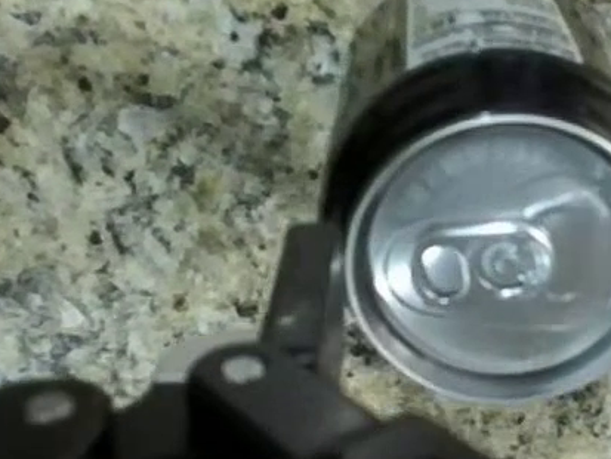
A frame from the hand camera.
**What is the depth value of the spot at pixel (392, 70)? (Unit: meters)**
around 0.200m

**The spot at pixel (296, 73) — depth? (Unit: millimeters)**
around 300mm

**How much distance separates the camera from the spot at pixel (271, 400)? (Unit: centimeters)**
around 11.3cm

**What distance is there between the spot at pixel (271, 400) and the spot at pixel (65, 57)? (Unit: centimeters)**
around 21.0cm

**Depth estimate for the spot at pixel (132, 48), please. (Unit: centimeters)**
around 30.0cm

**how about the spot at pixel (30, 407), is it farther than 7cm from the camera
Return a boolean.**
true

